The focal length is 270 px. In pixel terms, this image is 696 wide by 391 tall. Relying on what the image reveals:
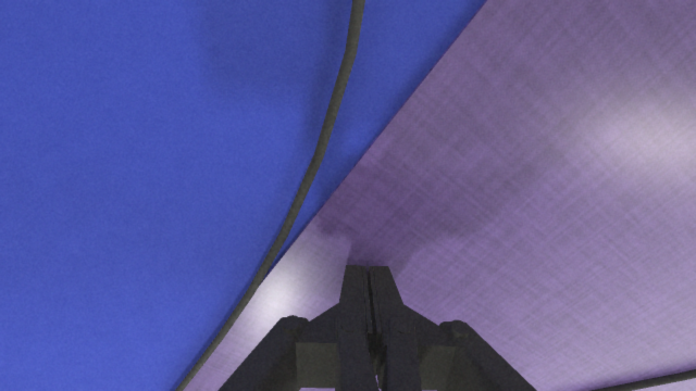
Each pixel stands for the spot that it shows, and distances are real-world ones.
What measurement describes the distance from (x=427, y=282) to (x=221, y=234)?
0.259ft

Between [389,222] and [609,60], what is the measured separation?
0.245ft

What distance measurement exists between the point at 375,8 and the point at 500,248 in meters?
0.09

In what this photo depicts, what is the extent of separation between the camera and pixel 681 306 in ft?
0.37

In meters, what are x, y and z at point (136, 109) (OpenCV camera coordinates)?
(-0.060, -0.025, 0.076)

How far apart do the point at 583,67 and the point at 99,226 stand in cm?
15.8

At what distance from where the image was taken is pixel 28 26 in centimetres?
6.7

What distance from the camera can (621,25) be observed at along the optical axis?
6.8cm

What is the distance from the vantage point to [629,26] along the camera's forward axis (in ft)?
0.22

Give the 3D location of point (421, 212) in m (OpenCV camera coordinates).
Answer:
(0.025, 0.006, 0.090)

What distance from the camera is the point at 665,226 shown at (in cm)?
9.4

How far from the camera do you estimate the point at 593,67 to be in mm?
72

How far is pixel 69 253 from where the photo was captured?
9.6cm

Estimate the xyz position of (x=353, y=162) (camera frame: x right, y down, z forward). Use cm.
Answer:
(0.2, -1.0, 8.4)

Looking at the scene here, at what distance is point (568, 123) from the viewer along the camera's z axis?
78mm

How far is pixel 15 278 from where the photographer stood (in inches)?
3.96
